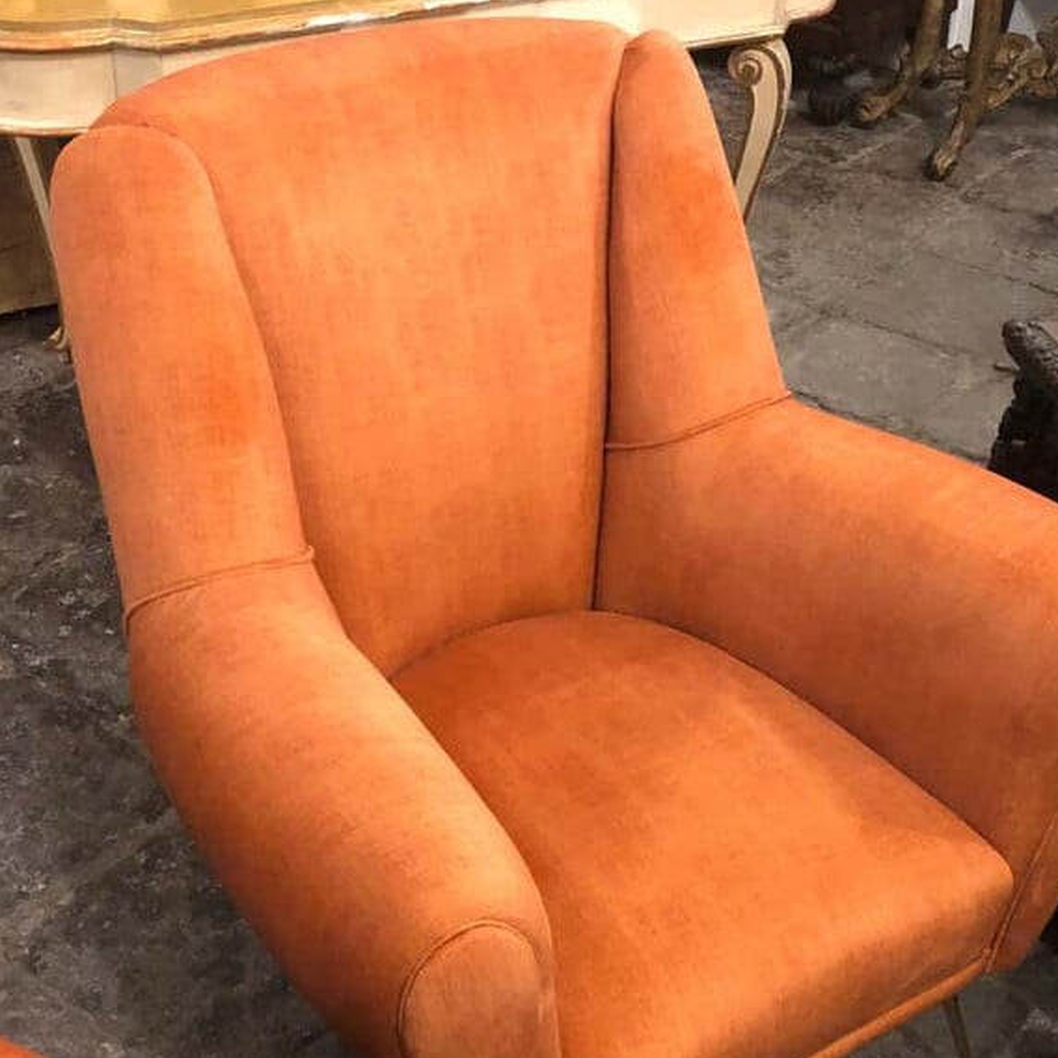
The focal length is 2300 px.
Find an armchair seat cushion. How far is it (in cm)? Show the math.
Position in the image: (703, 868)
Endpoints: (479, 634), (859, 1036)
Span in the image = sqrt((859 - 479)^2 + (1036 - 634)^2) = 553 px
Actual span: about 44.7 cm
Distance = focal length * actual span / span in the image = 2300 * 44.7 / 553 = 185.9 cm
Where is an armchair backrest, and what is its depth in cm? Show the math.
Position in the image: (401, 310)
Endpoints: (88, 405), (736, 215)
Span in the image = sqrt((736 - 88)^2 + (405 - 215)^2) = 675 px
Actual span: about 57.4 cm
Distance = focal length * actual span / span in the image = 2300 * 57.4 / 675 = 195.6 cm
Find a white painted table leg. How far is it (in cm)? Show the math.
Position in the image: (41, 202)
Endpoints: (32, 136), (64, 351)
Span in the image = sqrt((64 - 32)^2 + (351 - 136)^2) = 217 px
Actual span: about 25.4 cm
Distance = focal length * actual span / span in the image = 2300 * 25.4 / 217 = 269.2 cm
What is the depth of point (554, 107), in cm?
198.8
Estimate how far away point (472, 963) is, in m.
1.545
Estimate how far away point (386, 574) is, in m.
2.006
